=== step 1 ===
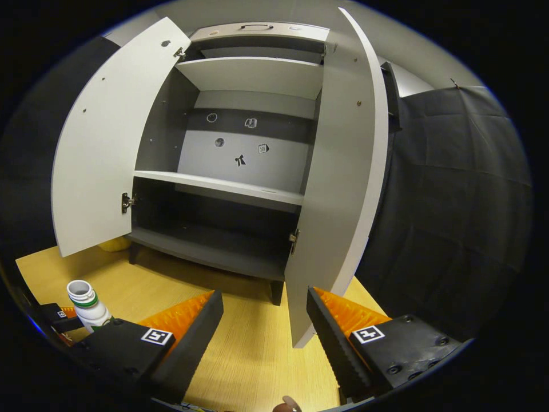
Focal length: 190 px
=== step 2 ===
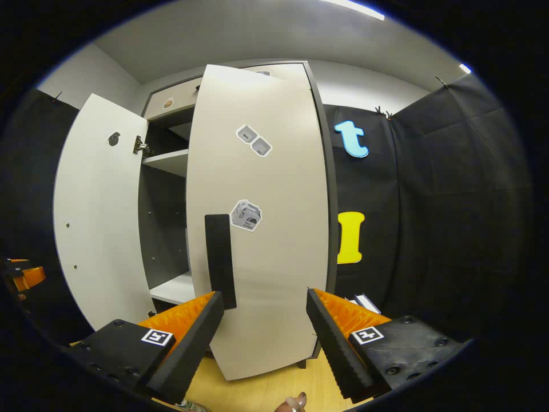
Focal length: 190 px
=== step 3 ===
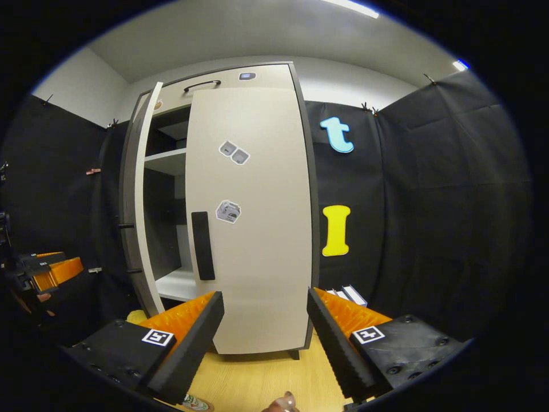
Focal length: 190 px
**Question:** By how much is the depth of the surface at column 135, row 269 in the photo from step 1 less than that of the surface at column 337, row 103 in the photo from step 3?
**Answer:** 65 centimeters

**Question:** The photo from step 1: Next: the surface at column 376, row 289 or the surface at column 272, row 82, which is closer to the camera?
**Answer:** the surface at column 272, row 82

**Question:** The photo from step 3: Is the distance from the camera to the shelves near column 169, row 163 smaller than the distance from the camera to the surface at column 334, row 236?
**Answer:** yes

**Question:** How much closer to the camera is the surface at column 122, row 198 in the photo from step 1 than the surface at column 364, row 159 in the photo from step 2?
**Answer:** 63 centimeters

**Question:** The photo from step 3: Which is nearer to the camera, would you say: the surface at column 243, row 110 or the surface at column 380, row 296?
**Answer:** the surface at column 243, row 110

